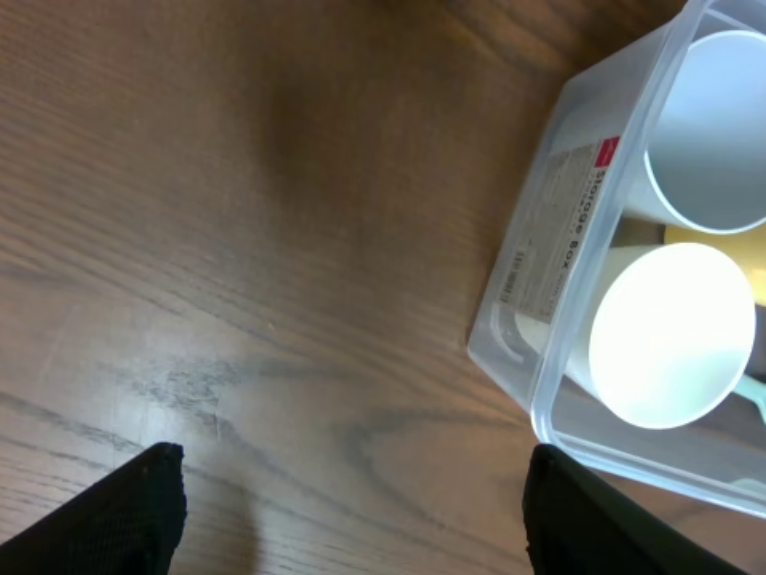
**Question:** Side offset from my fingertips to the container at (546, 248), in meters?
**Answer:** right 0.087 m

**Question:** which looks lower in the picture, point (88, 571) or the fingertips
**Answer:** point (88, 571)

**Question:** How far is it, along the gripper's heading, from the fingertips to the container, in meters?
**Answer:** 0.138 m

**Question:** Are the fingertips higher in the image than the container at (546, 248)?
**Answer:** no

